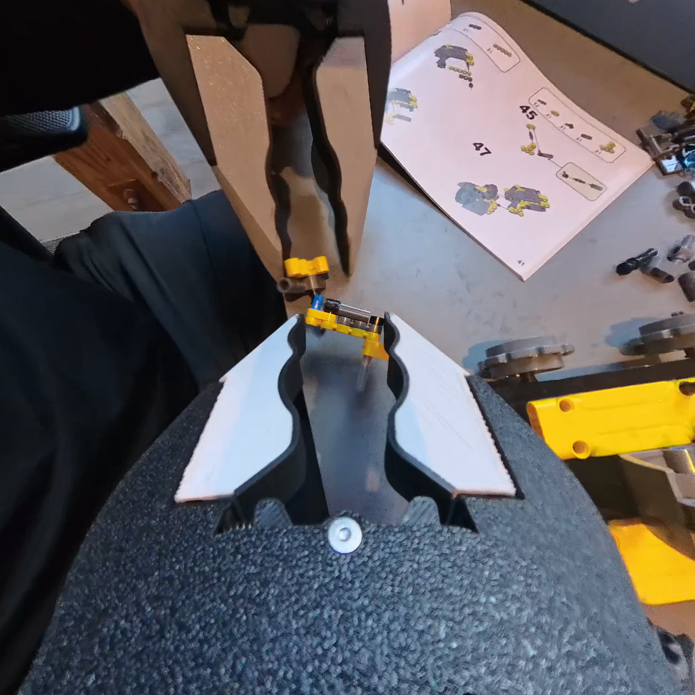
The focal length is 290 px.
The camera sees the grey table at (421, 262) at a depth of 18.1 centimeters.
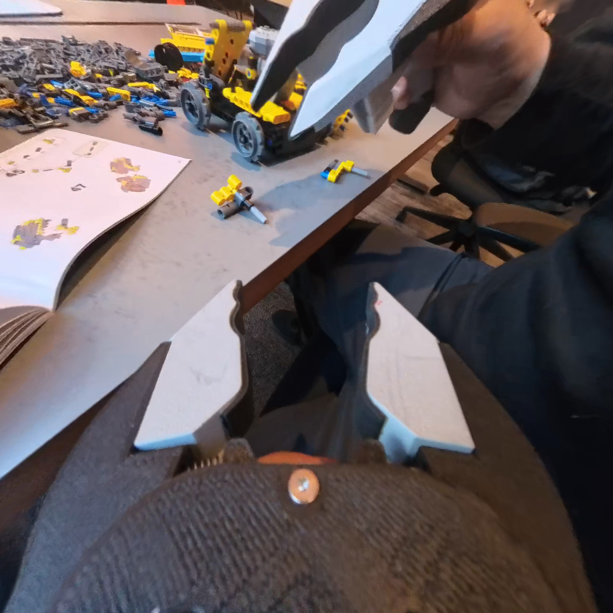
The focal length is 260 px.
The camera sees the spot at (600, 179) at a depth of 24.8 centimeters.
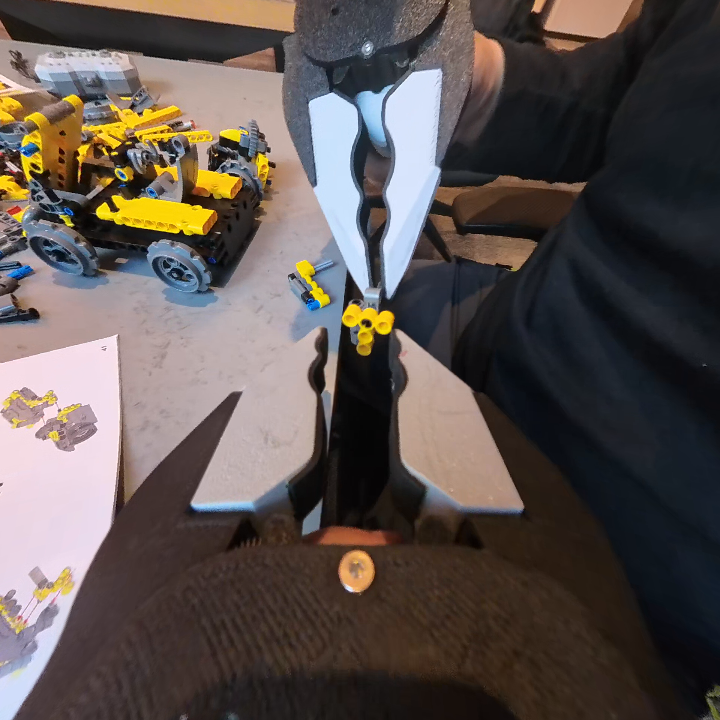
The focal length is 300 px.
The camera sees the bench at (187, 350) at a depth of 19.2 centimeters.
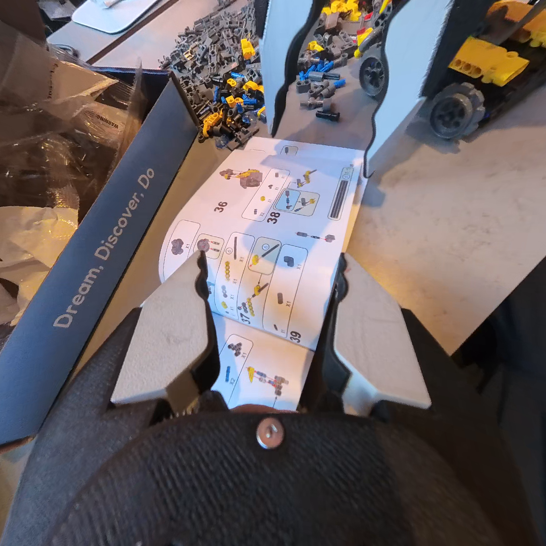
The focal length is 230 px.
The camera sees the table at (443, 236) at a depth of 17.1 centimeters.
